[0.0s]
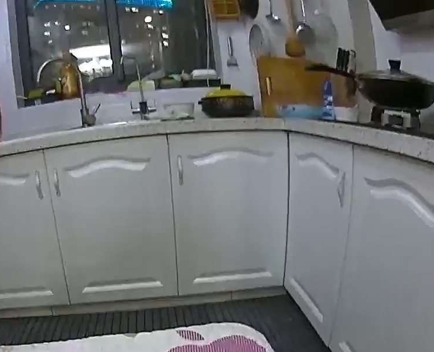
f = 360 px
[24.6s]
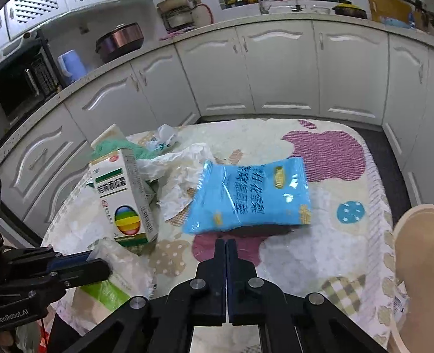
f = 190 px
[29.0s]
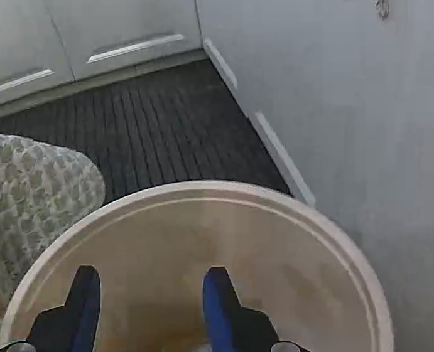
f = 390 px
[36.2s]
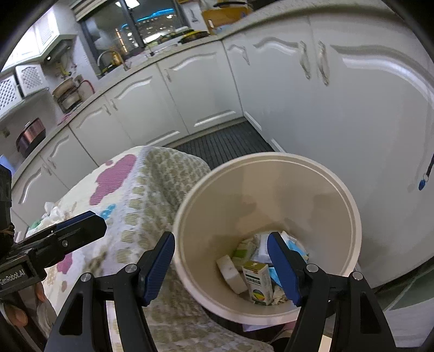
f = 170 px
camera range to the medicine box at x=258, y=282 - 30 cm
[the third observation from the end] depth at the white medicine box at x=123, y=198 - 18 cm
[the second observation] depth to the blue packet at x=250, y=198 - 17 cm
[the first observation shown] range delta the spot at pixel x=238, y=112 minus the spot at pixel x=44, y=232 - 44 cm
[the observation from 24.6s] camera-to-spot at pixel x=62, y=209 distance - 33 cm
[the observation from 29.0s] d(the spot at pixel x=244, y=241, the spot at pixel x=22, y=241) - 25 cm
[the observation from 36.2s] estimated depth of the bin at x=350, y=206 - 18 cm
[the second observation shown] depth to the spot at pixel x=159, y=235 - 21 cm
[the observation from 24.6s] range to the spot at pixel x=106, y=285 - 12 cm
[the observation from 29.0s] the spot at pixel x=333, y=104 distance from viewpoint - 53 cm
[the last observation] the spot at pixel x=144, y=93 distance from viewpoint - 96 cm
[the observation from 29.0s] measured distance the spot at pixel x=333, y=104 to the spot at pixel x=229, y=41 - 54 cm
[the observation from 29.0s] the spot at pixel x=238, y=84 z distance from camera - 102 cm
